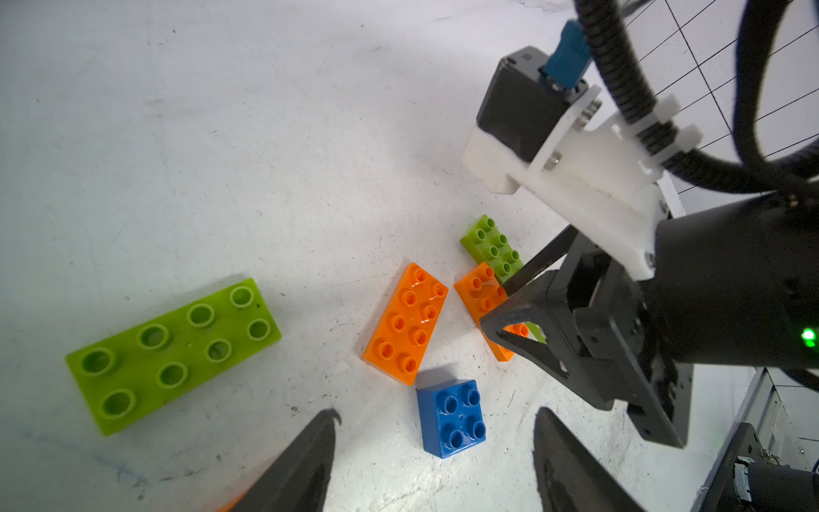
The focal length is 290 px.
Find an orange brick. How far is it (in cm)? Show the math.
Location: (396, 349)
Edge pixels: (386, 372), (433, 277)
Apparent size = sqrt((433 - 386)**2 + (372 - 277)**2) = 106 px
Real size ~ 6.2 cm
Depth = focal length * real size / apparent size = 290 * 6.2 / 106 = 17.0 cm
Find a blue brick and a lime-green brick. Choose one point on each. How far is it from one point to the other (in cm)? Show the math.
Blue brick: at (453, 429), depth ~ 15.4 cm
Lime-green brick: at (146, 365), depth ~ 11.0 cm
Difference in the image plane ~ 13.2 cm
Depth difference = 15.4 - 11.0 = 4.4 cm
Distance = sqrt(difference in the image plane**2 + depth difference**2) = sqrt(13.2**2 + 4.4**2) = 13.9 cm
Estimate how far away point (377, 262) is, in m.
0.183
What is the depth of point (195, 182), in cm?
14.4
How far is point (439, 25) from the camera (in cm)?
29.7
